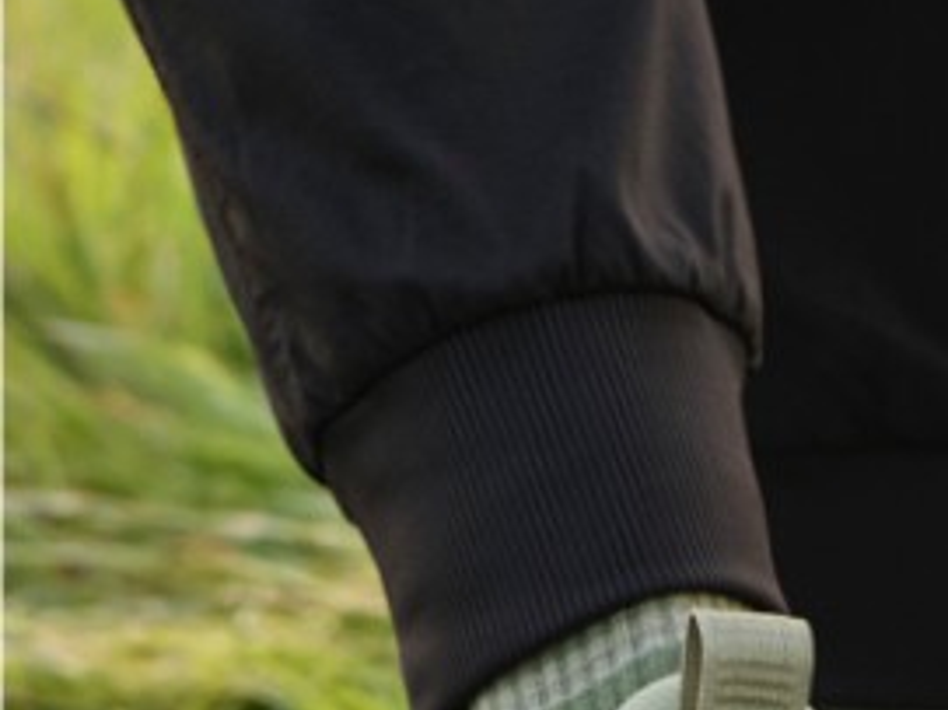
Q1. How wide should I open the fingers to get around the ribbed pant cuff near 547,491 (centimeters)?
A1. 10 centimetres.

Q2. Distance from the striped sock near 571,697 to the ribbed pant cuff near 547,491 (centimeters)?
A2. 5 centimetres.

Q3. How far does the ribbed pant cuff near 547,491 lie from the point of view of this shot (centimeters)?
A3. 125 centimetres.

